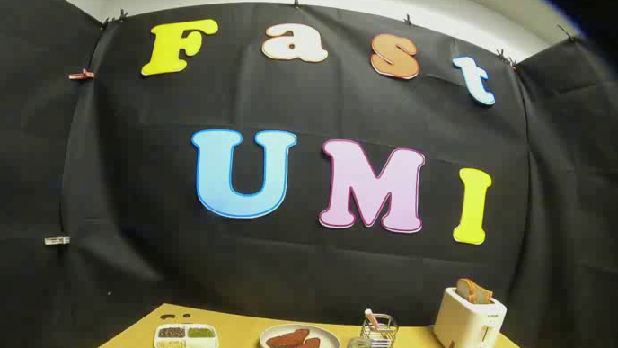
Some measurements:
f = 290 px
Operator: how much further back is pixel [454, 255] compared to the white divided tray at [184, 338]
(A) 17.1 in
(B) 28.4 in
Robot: A
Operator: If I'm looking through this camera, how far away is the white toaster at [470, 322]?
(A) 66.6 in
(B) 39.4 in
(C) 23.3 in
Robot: C
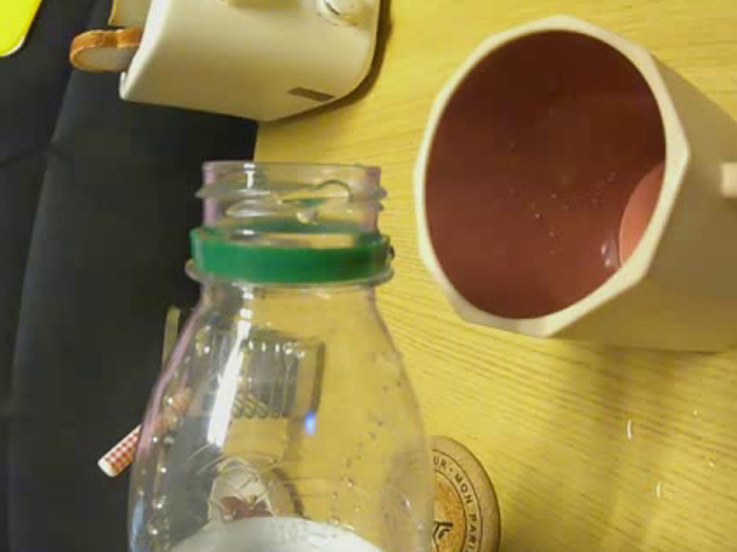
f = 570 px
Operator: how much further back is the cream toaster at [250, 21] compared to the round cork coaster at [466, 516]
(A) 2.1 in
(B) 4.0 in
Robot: B
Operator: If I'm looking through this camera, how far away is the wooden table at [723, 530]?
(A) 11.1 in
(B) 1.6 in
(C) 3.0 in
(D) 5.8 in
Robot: D
